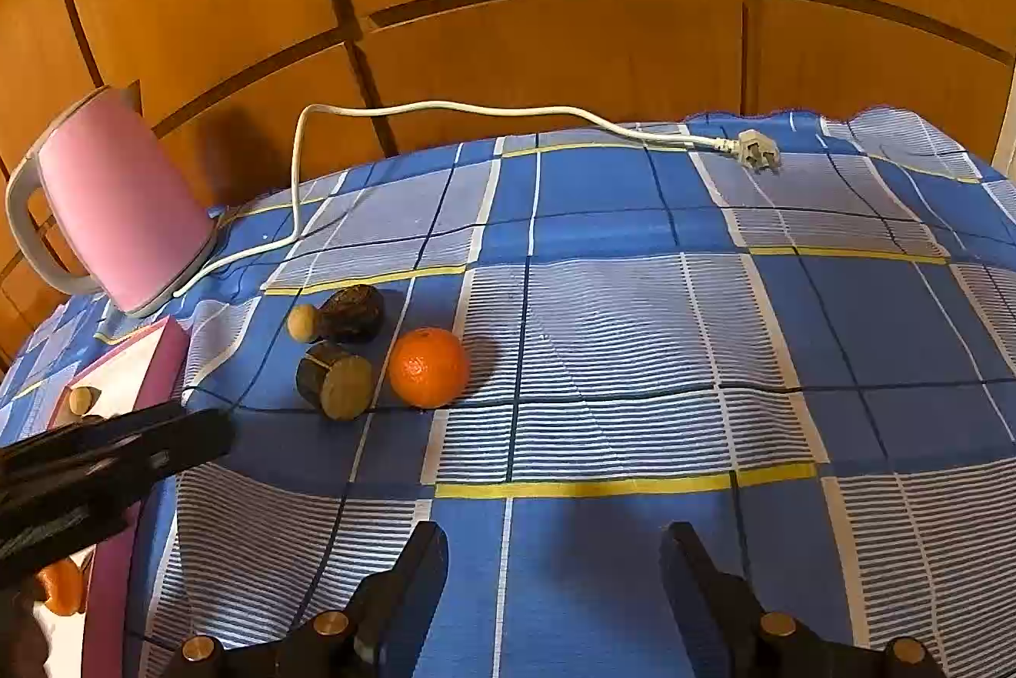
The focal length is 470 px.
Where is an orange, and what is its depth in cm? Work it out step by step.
Position in the image: (428, 362)
Endpoints: (428, 328), (428, 408)
Span in pixels = 408 - 328 = 80 px
Real span ≈ 3.8 cm
Distance = focal length · real span / span in pixels = 470 · 3.8 / 80 = 22.3 cm
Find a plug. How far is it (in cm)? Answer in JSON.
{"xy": [757, 153], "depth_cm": 32.4}
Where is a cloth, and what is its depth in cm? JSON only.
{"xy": [907, 410], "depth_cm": 19.0}
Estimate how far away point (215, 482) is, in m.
0.194
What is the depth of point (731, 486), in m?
0.183
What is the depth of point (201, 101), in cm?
35.7
